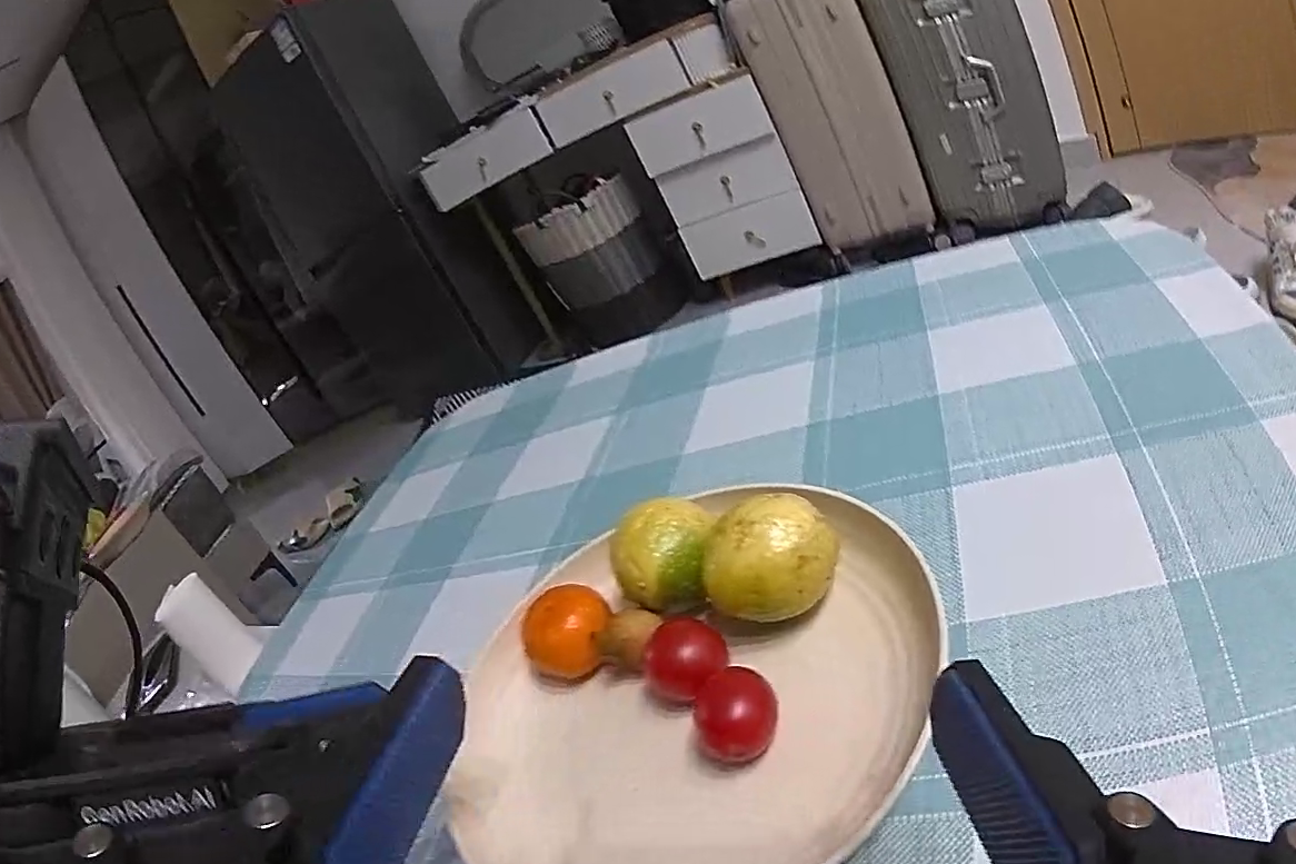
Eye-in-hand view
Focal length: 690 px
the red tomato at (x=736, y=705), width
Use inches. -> Just about 1.1 in.
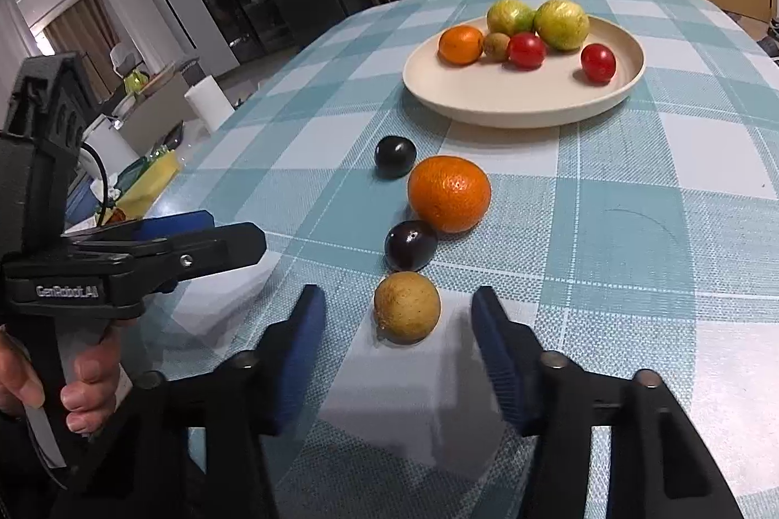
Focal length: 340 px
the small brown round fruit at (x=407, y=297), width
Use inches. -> Just about 1.0 in.
